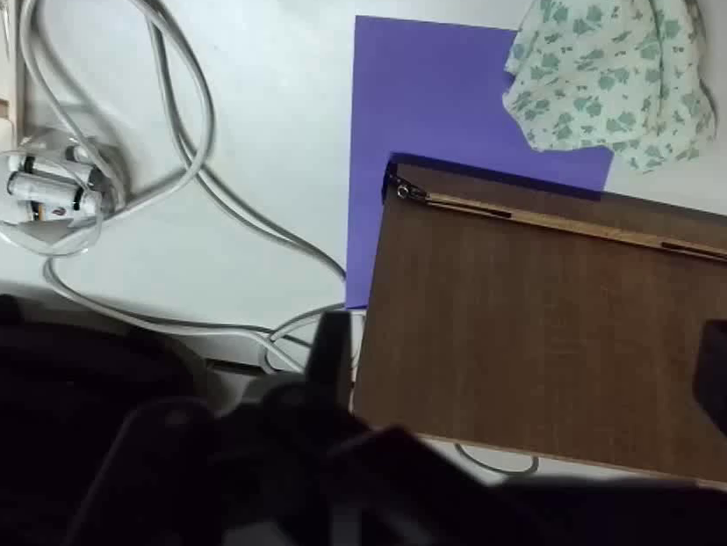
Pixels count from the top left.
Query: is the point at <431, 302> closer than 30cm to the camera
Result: No
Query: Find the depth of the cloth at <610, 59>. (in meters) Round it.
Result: Around 0.53m
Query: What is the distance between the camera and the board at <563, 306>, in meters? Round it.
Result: Around 0.59m
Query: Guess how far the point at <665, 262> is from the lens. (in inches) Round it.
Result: Around 25in
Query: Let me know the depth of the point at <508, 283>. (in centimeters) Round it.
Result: Around 59cm
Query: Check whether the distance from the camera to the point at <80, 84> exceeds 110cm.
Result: No
